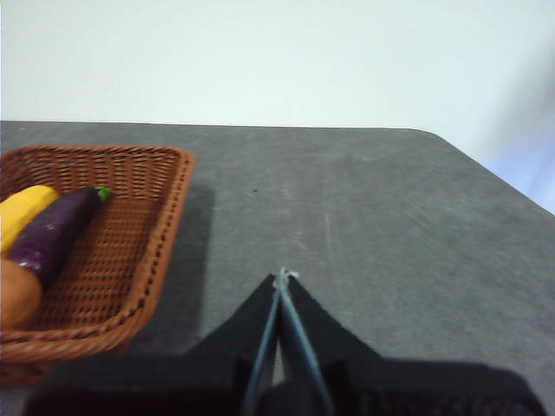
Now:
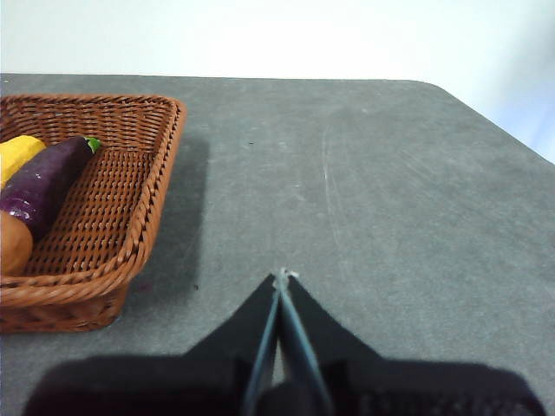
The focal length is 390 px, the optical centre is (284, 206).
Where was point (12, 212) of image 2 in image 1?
[23, 263]
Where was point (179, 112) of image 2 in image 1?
[187, 162]
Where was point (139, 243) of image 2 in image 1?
[145, 296]
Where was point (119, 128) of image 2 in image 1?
[129, 177]
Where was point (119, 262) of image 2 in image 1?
[125, 316]
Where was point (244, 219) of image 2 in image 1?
[246, 267]
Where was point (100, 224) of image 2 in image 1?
[106, 274]
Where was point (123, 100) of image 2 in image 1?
[134, 151]
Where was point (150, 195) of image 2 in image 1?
[157, 247]
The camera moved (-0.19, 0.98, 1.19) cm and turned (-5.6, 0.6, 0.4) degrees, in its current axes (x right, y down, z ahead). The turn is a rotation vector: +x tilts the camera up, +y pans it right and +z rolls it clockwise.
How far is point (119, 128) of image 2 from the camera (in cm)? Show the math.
In image 1: (129, 177)
Lens distortion: small
Without the rotation = (129, 177) rotated by (5.6, -0.6, -0.4) degrees = (122, 139)
Parallax in y = 139 - 128 = 11 px
Pixels from centre = 139 - 206 = -67 px
Depth = (focal length * move down - pixels from centre * move ahead) / parallax = (390 * 0.98 - (-67) * 1.19) / 11 = (382.2 - (-79.73)) / 11 = 461.93 / 11 = 42.0 cm
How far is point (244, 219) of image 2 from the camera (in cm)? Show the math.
In image 1: (246, 267)
Lens distortion: small
Without the rotation = (246, 267) rotated by (5.6, -0.6, -0.4) degrees = (243, 229)
Parallax in y = 229 - 219 = 10 px
Pixels from centre = 229 - 206 = 23 px
Depth = (focal length * move down - pixels from centre * move ahead) / parallax = (390 * 0.98 - 23 * 1.19) / 10 = (382.2 - 27.37) / 10 = 354.83 / 10 = 35.5 cm
